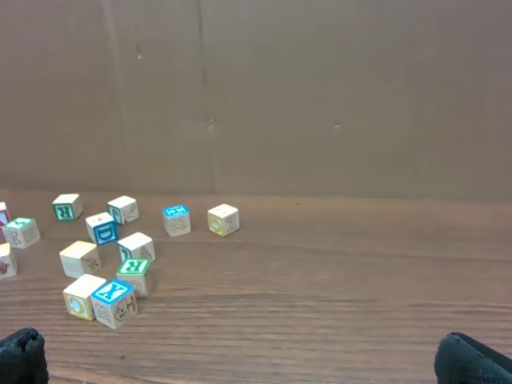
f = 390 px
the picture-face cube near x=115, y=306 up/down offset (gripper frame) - 6.3 inches down.
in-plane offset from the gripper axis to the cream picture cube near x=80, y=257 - 7.5 inches left / 6.2 inches down.
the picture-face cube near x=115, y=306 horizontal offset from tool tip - 5.0 inches left.
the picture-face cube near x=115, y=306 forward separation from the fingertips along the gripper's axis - 8.6 inches.
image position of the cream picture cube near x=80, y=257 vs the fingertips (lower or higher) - Higher.
